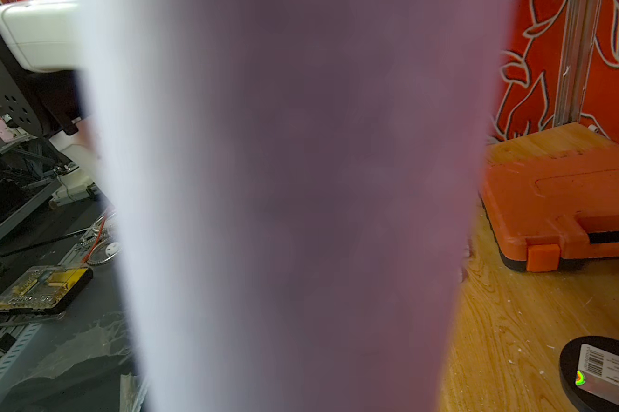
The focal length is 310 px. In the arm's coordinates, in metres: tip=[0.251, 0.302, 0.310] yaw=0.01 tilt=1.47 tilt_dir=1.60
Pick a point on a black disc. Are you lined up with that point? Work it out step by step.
Black disc: at (617, 386)
Going straight down, the gripper lands: below the picture
Offset right in the picture: about 0.227 m
Offset up in the picture: about 0.109 m
Picture right, in the arm's axes = (cos(yaw), sin(yaw)) = (cos(0.01), sin(0.01)) = (1.000, 0.010)
Picture up, in the arm's axes = (-sin(yaw), cos(yaw)) = (-0.010, 1.000)
Move = offset right * picture right + offset up * picture up = 0.227 * (1.000, 0.010) + 0.109 * (-0.010, 1.000) = (0.226, 0.111) m
New position = tip + move = (0.251, 0.302) + (0.226, 0.111) = (0.477, 0.413) m
Length of the move = sqrt(0.226^2 + 0.111^2) = 0.252 m
Lined up (within 0.02 m)? 0.252 >= 0.02, so no
